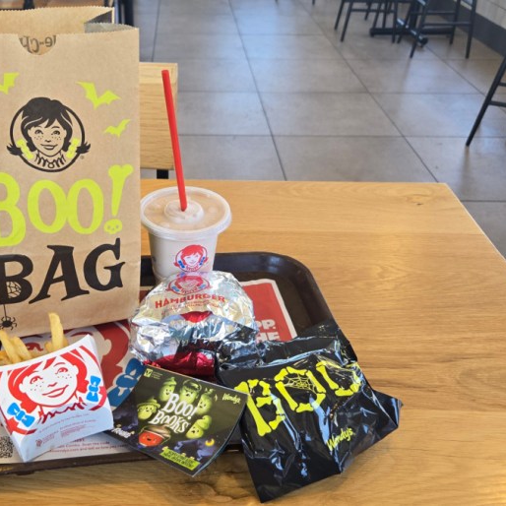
In the actual world, the point at <273, 415> is how far from the red straw @ <174, 137>, in m? A rough figure will do. Answer in JSON. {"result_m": 0.25}
Find the distance between the red straw and the camera. Use m. A rough figure will do. Answer in JSON. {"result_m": 0.62}
Let me know the depth of the brown paper bag @ <43, 160>. Use m. A rough figure will do. Answer in JSON. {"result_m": 0.57}
Estimate how far from the lens the point at <273, 415> is. Use m. A rough figure will do. Answer in JSON. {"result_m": 0.53}
Is the point at <249, 221> located more distant from the camera compared to the foil-wrapped hamburger? Answer in JSON. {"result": true}
